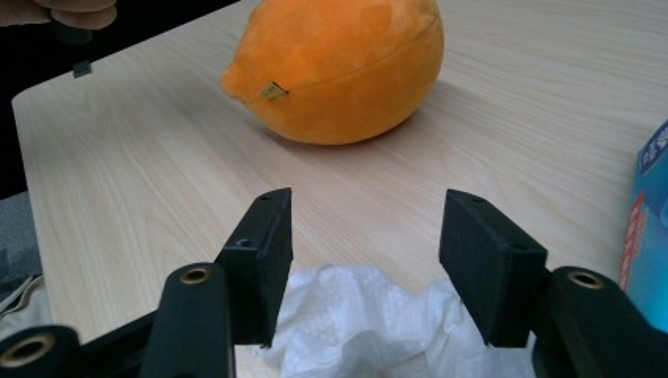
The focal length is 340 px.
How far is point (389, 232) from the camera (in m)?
0.196
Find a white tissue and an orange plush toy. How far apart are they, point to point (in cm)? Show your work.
White tissue: pixel (369, 347), depth ≈ 13.0 cm
Orange plush toy: pixel (333, 70), depth ≈ 19.2 cm
Offset across the image ≈ 12.8 cm
Depth offset = 19.2 - 13.0 = 6.2 cm
Total distance = √(offset across the image² + depth offset²) = √(12.8² + 6.2²) = 14.2 cm
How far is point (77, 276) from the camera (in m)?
0.211
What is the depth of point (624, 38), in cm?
29.4
